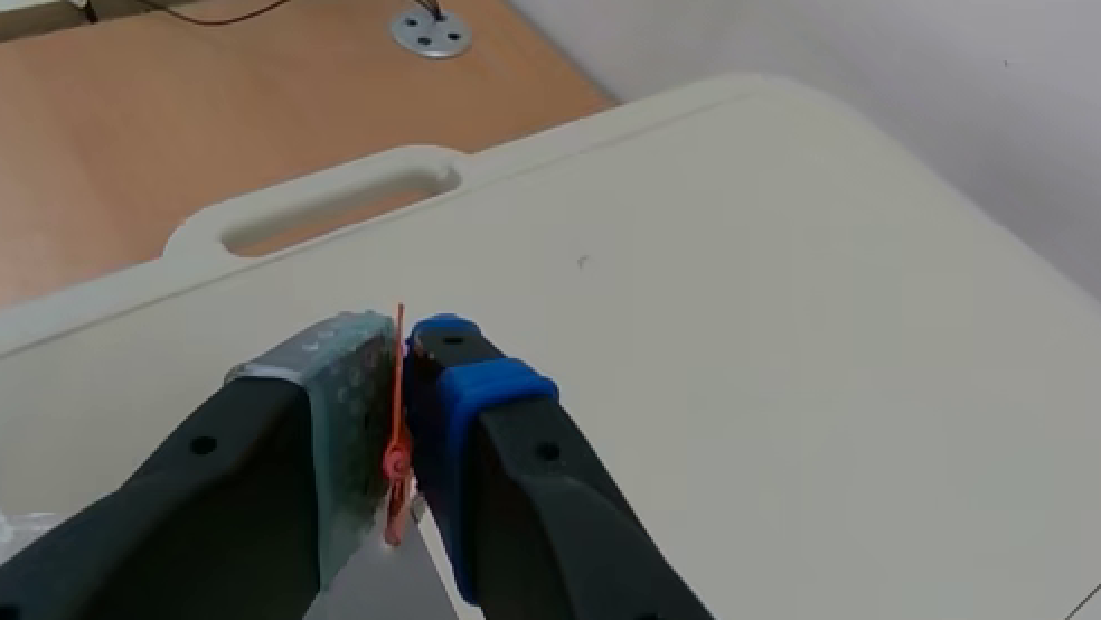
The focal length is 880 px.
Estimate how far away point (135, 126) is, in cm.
65.5
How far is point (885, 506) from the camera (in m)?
0.298
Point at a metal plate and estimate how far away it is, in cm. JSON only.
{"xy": [439, 39], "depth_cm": 78.9}
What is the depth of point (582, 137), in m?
0.391
